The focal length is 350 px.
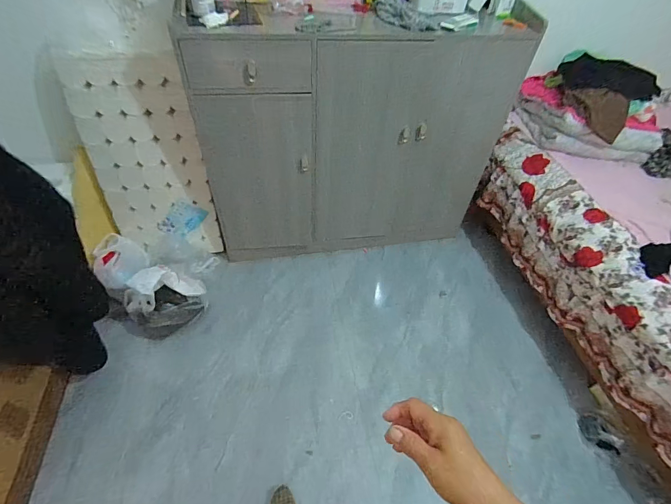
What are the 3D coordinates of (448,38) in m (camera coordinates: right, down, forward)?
(0.384, -0.724, 1.173)

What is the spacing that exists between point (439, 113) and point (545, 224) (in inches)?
24.49

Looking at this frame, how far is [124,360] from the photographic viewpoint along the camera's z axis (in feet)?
4.308

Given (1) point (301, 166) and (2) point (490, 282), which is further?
(2) point (490, 282)

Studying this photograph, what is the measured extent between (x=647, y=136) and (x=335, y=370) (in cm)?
167.6

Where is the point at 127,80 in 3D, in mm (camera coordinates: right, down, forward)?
(-738, -608, 1255)

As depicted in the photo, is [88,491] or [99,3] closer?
[88,491]

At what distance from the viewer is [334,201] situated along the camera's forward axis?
1.569 m

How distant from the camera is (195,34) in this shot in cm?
104.3

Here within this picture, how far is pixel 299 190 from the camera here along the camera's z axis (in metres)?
1.504

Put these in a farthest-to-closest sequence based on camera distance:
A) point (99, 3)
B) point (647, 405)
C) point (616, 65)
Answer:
point (616, 65), point (99, 3), point (647, 405)

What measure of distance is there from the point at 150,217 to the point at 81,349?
576 millimetres

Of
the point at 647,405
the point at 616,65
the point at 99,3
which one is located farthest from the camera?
the point at 616,65

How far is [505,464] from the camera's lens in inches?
48.08

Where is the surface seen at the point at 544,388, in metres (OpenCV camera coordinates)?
(0.809, 0.528, 1.343)

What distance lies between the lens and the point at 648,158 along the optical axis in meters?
1.584

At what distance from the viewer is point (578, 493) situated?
115.0cm

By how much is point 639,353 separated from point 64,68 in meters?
2.090

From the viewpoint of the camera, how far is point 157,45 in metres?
1.283

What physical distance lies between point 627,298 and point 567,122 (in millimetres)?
804

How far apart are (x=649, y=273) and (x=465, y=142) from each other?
803mm

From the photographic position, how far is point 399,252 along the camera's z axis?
5.869 ft
